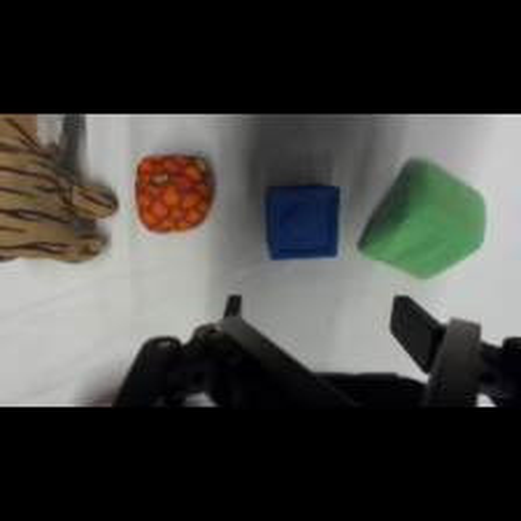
Input: Determine whether the blue cube at (303, 222) is narrower than 0.03 metres. Format: JSON
Output: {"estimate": false}
Input: Quick one: depth of the blue cube at (303, 222), in meters? A rough figure will do. Format: JSON
Output: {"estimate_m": 0.22}
